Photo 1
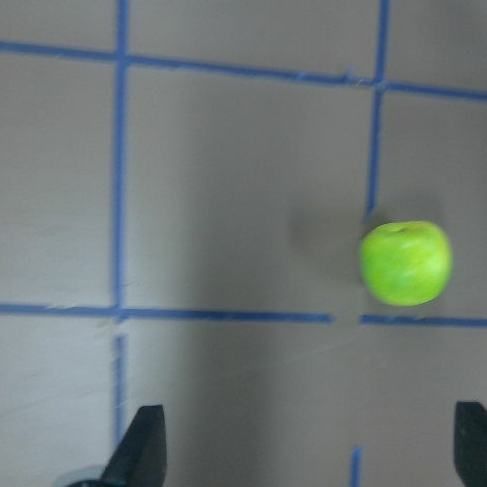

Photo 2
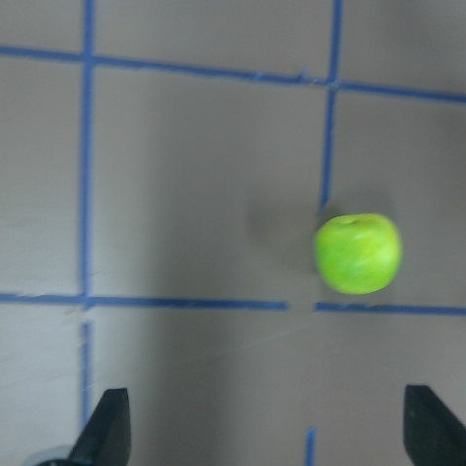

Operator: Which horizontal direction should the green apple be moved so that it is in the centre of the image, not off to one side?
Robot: Left.
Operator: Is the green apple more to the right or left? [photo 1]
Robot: Right.
